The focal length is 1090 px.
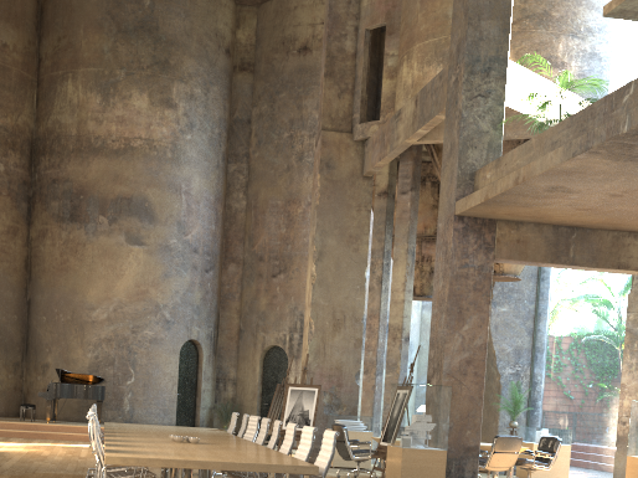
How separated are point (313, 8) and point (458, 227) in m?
15.7

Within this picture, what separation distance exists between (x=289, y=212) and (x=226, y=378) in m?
4.72

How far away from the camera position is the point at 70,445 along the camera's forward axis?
73.7 ft

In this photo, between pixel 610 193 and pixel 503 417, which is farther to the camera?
pixel 503 417

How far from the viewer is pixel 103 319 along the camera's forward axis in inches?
1072

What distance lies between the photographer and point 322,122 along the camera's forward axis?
73.0ft

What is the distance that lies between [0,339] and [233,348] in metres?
6.12

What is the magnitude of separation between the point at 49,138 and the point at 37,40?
2733 mm

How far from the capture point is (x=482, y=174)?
49.0ft

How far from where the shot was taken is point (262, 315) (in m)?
29.0

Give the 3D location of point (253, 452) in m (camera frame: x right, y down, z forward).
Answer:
(-0.58, 1.87, 9.56)

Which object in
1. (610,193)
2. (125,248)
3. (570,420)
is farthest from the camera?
(570,420)

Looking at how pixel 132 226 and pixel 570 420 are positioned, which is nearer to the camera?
pixel 132 226

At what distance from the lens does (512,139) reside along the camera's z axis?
19115 millimetres

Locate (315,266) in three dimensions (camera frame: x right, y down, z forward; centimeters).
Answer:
(-6, 54, 2177)

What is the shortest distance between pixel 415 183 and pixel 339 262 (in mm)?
2095

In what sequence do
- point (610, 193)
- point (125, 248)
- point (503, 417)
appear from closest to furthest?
point (610, 193) < point (503, 417) < point (125, 248)

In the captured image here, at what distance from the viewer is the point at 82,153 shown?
27.9 metres

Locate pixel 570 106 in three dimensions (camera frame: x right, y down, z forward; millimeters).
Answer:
(3967, -2033, 18132)

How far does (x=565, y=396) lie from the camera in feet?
122

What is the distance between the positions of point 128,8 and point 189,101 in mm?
2555

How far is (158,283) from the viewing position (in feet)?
90.8

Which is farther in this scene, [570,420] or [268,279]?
[570,420]
